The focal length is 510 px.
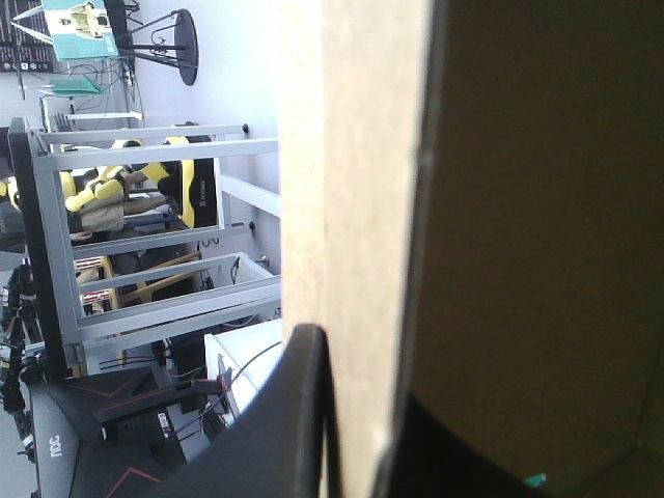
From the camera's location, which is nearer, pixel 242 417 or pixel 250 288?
pixel 242 417

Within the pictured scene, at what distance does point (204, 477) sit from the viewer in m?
0.061

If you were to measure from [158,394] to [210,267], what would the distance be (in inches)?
73.41

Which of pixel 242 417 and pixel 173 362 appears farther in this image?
pixel 173 362

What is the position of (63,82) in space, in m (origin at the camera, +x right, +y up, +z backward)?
(-2.539, 1.355, -4.979)

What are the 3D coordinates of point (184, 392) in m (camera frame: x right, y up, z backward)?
(-0.458, -0.539, -1.640)

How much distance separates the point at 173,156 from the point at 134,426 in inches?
37.24

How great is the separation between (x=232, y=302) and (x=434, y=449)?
87.79 inches

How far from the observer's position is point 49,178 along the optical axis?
5.987 ft

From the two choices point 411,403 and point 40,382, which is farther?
point 40,382

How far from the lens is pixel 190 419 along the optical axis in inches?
75.91

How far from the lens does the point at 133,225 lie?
3811mm

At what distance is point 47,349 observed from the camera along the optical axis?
1777mm

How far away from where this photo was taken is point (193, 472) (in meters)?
0.063

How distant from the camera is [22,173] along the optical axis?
5.672 ft

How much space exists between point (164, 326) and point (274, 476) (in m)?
2.200

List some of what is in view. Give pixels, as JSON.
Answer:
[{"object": "board", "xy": [353, 157]}]

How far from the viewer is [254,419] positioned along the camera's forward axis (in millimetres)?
77
